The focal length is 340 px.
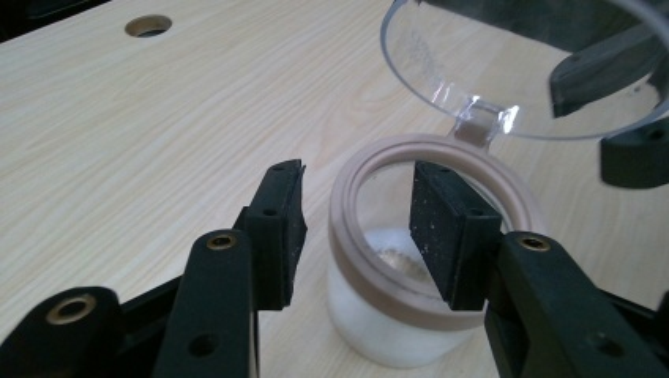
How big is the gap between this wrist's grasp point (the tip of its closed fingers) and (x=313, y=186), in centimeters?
13.9

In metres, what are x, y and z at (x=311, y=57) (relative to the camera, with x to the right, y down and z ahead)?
(-0.023, -0.134, 0.347)

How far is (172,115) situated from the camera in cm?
28.9

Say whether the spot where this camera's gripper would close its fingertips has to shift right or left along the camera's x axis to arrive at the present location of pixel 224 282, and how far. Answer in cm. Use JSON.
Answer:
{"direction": "left", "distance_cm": 3.0}

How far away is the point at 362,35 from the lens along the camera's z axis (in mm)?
375

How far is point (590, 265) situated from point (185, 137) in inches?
11.94

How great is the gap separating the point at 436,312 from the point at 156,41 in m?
0.38

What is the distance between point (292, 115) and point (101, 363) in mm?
256

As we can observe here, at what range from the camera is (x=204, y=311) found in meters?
0.06

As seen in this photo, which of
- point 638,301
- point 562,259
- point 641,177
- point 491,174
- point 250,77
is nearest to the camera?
point 562,259

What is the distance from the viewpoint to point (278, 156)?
0.869 feet

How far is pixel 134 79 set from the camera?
1.041ft

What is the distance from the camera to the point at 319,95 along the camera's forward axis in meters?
0.31

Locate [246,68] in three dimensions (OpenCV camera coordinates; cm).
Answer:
(-8.5, -11.8, 33.3)

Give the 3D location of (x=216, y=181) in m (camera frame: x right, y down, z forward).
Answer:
(-0.085, -0.005, 0.248)

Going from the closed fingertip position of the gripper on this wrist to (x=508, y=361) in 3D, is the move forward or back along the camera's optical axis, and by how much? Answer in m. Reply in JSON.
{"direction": "back", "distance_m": 0.050}

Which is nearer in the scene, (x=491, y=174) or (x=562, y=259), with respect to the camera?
(x=562, y=259)

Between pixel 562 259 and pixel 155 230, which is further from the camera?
pixel 155 230

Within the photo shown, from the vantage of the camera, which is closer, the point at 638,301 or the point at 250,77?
the point at 638,301

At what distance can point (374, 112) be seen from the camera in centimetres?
29.9

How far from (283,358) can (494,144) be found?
0.23 metres

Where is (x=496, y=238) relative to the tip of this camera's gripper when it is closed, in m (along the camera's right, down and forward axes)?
(0.027, 0.009, -0.035)

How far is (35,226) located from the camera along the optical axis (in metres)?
0.22

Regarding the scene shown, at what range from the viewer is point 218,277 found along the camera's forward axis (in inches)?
2.50

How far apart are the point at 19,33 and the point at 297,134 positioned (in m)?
0.99

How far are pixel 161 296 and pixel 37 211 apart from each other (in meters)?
0.23

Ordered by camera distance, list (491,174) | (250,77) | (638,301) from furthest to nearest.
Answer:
(250,77) → (638,301) → (491,174)
